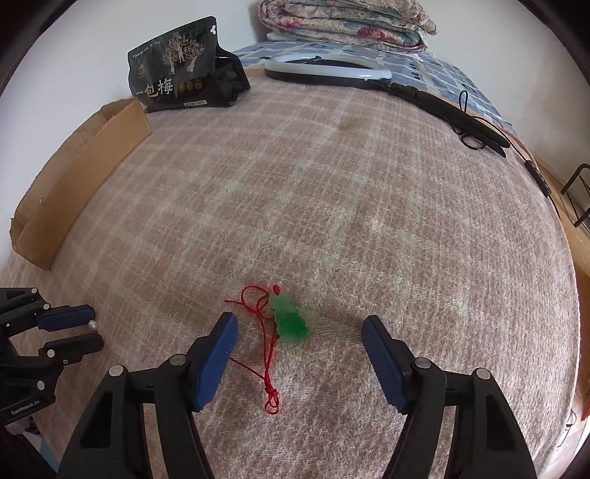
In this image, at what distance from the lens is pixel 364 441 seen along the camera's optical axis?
90 millimetres

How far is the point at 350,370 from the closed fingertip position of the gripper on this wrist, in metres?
0.043

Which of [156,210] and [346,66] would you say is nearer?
[156,210]

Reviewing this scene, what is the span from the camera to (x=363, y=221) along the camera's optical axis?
0.156m

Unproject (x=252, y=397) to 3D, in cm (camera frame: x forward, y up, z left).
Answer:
(10.6, -7.7, 2.4)

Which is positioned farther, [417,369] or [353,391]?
[353,391]

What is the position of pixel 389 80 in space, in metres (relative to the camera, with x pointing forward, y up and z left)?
(0.281, 0.304, -0.161)

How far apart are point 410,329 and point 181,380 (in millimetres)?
121

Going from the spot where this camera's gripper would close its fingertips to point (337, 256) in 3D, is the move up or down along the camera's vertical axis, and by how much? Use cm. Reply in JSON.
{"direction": "up", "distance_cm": 3.6}

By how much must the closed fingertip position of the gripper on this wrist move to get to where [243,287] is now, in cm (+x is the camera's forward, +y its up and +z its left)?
(0.6, 1.7, 3.4)

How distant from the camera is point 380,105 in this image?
9.84 inches

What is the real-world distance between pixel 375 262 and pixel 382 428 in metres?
0.103

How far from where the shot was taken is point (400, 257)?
0.461ft

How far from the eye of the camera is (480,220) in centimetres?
15.4

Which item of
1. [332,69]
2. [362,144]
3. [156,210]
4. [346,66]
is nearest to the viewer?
[156,210]

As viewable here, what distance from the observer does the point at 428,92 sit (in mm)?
337

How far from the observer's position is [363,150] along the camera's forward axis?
19.6cm

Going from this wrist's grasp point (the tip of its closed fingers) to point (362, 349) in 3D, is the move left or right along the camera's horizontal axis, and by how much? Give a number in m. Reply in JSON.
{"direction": "right", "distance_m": 0.035}

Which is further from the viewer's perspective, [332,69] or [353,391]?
[332,69]

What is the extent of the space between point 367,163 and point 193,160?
6.70 inches

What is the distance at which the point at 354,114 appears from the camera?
234 mm

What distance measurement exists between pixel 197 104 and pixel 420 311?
0.379 meters

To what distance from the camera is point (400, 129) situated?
220 millimetres

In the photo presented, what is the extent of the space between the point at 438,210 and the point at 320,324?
13.4cm

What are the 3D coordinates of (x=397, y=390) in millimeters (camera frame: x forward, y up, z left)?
(64, -47, -35)

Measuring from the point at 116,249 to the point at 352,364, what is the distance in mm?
205

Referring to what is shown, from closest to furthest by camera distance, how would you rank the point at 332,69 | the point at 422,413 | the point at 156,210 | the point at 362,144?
the point at 422,413 → the point at 156,210 → the point at 362,144 → the point at 332,69
